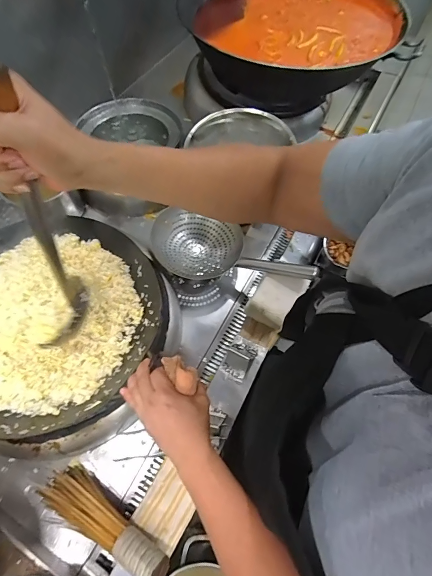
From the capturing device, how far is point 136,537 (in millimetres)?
558

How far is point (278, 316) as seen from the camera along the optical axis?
0.71 meters

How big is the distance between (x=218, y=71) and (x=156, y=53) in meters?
0.56

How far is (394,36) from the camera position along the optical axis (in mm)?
929

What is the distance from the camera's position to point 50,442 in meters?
0.63

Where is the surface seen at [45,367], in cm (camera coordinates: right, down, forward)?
(-33.2, 15.4, 63.5)

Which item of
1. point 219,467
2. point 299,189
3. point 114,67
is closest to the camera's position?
point 299,189

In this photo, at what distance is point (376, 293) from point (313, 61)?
885 millimetres

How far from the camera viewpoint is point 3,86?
0.21m

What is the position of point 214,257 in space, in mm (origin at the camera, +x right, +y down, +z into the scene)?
(-6, -85, 882)

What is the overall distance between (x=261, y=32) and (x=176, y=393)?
1050 millimetres

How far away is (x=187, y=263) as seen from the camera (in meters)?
0.87

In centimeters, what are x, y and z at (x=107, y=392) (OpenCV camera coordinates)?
(-19.0, 18.0, 56.9)

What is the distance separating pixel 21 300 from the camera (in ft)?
2.21

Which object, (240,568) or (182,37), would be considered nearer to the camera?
(240,568)

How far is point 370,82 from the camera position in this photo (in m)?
1.27

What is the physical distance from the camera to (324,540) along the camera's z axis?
0.740 feet

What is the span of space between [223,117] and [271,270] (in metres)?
0.47

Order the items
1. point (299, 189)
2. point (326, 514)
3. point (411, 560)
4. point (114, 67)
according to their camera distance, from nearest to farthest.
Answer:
point (411, 560) < point (326, 514) < point (299, 189) < point (114, 67)

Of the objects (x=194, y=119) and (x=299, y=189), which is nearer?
(x=299, y=189)

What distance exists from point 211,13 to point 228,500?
1301 mm

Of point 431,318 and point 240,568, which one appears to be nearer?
point 431,318

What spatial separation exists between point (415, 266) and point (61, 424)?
0.56 meters
